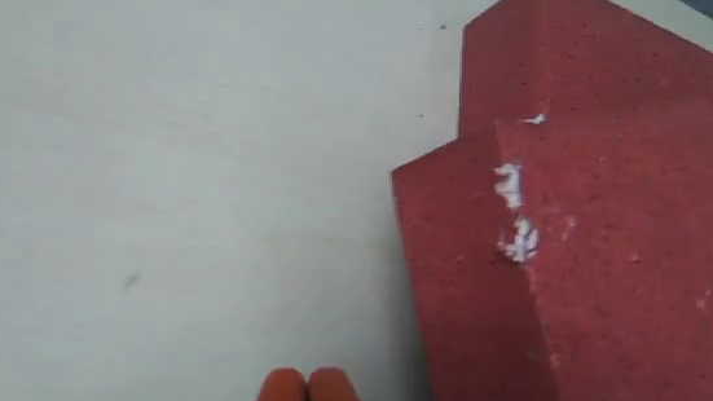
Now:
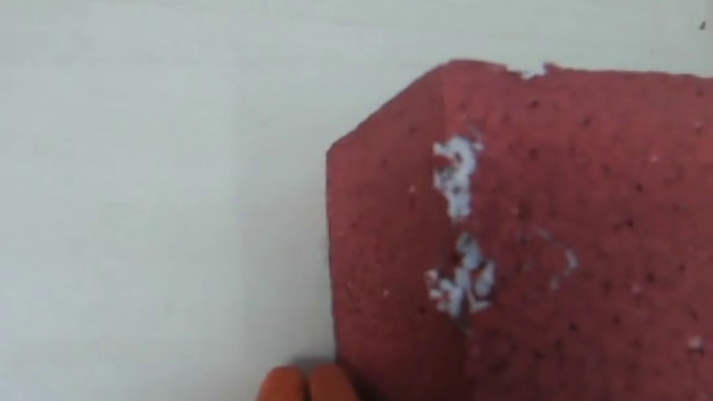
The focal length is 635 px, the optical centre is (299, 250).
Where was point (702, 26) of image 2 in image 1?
hidden
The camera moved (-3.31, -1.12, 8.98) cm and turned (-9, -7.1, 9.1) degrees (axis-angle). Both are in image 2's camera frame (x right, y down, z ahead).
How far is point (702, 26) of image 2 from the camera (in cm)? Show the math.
Same point in image 1: hidden, so can't triangulate
Depth: about 16.2 cm
